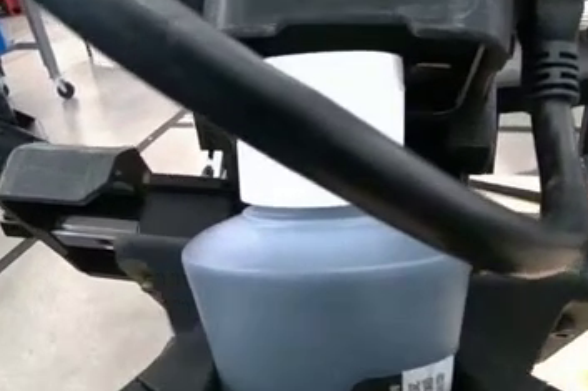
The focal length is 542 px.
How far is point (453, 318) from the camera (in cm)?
7.9
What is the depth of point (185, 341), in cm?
8.9
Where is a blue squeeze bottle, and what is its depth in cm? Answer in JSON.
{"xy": [314, 359], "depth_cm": 7.4}
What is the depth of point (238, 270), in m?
0.074
